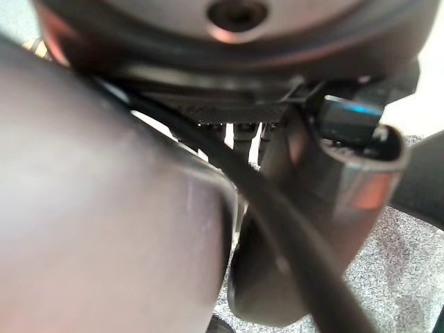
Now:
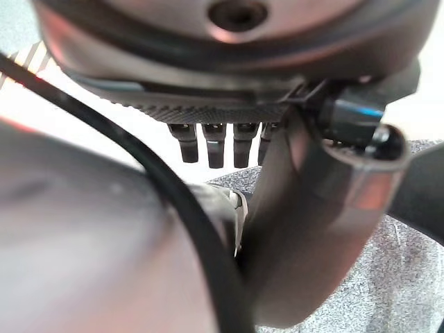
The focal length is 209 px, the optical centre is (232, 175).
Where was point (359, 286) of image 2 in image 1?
[360, 278]
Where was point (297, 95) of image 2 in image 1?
on the gripper
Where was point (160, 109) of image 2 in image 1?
on the gripper
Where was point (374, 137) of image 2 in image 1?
on the gripper
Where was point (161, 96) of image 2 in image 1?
on the gripper
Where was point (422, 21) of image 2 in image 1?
on the gripper
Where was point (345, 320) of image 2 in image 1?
hidden
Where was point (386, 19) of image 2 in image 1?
on the gripper
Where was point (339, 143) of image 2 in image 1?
on the gripper
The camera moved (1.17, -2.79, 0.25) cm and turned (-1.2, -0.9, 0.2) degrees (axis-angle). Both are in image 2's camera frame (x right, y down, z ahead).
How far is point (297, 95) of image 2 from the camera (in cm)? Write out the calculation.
In image 1: it moves with the camera, so can't triangulate
Depth ≈ 6.2 cm
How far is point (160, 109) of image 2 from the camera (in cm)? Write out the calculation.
In image 1: it moves with the camera, so can't triangulate
Depth ≈ 7.5 cm
